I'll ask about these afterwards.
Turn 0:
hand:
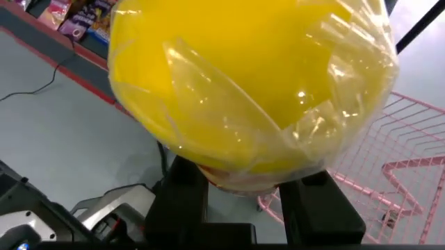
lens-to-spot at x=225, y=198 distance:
113.8 centimetres
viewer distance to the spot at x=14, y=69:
142.6 centimetres
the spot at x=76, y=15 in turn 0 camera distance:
89.5 centimetres
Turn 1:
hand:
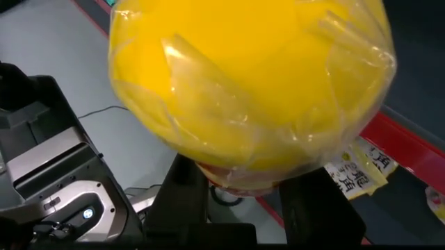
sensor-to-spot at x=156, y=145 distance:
134.1 centimetres
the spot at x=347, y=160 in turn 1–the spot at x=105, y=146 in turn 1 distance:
128.1 centimetres
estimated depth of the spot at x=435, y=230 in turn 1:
56.3 centimetres
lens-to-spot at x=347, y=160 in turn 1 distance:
63.8 centimetres
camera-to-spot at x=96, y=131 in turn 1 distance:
143.0 centimetres
